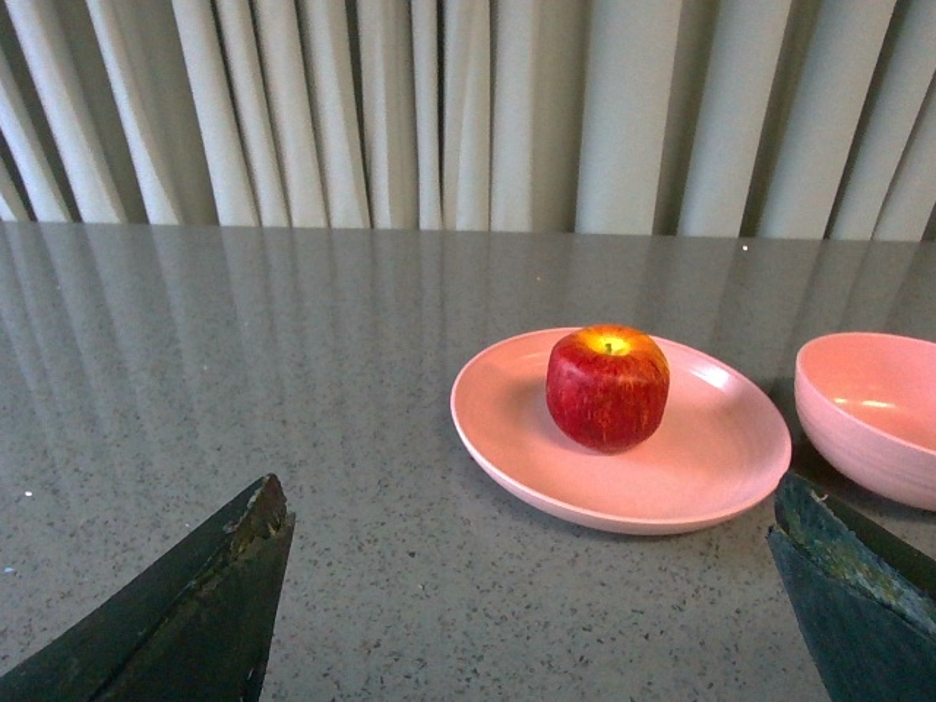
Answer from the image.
**Question:** To approach the plate seen at (717,457), should a gripper at the image's centre head left or right in the picture?
**Answer:** Right

**Question:** If the robot turns its camera a little to the right, does the plate seen at (717,457) move toward the middle of the view?
**Answer:** Yes

